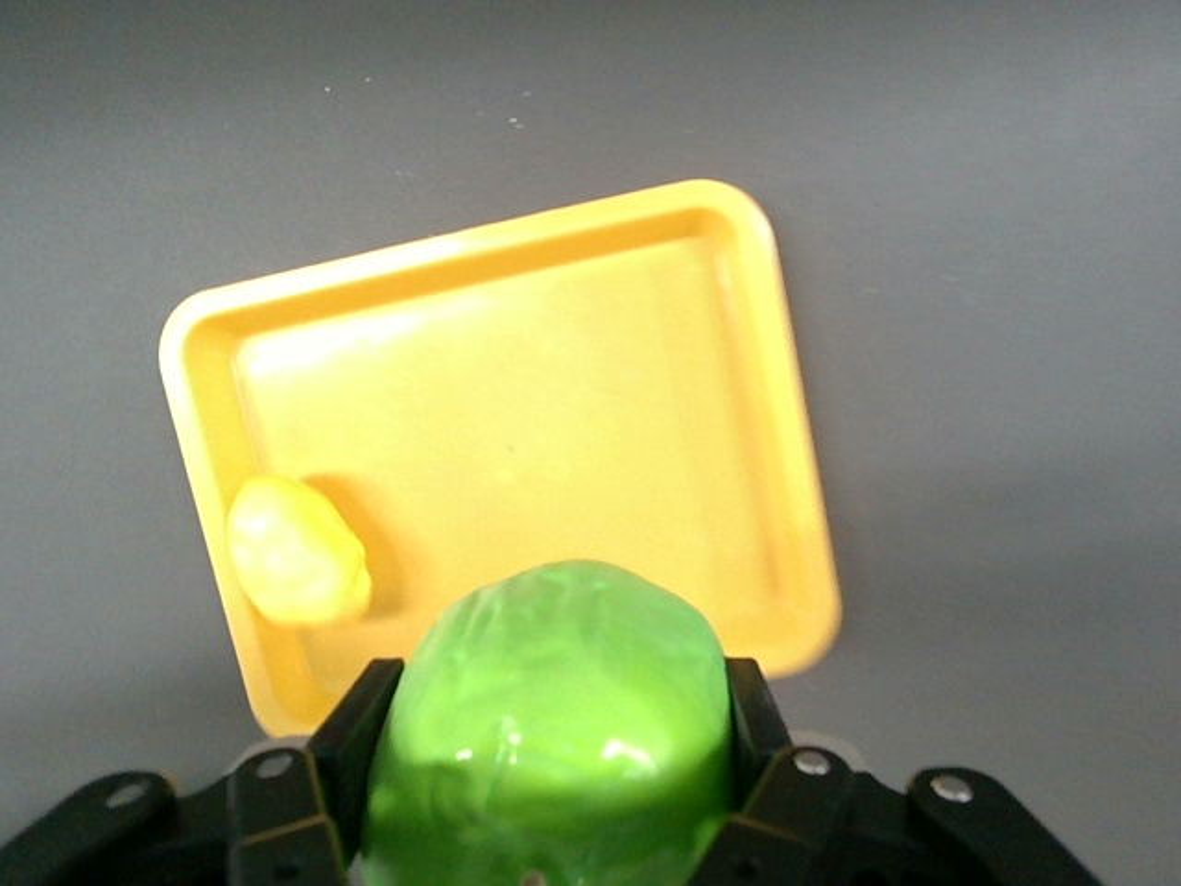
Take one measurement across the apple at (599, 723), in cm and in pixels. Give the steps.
Physical span ≈ 5.8 cm
Endpoints: (386, 723), (733, 723)
Apparent span = 733 - 386 = 347 px
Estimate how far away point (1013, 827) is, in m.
0.095
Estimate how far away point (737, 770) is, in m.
0.129
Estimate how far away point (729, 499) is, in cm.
39.4
